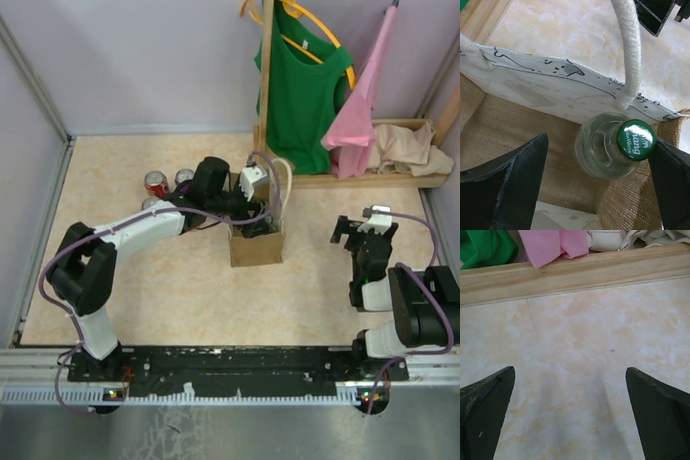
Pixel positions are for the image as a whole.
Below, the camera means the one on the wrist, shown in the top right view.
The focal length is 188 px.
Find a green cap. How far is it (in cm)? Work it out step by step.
Position in the image: (636, 139)
Endpoints: (619, 128), (652, 150)
Span in pixels = sqrt((652 - 619)**2 + (150 - 128)**2) = 40 px
Actual span ~ 2.5 cm
Depth = focal length * actual span / span in pixels = 188 * 2.5 / 40 = 11.8 cm
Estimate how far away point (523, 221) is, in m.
0.102
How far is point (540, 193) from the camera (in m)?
0.249
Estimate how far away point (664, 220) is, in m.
0.108
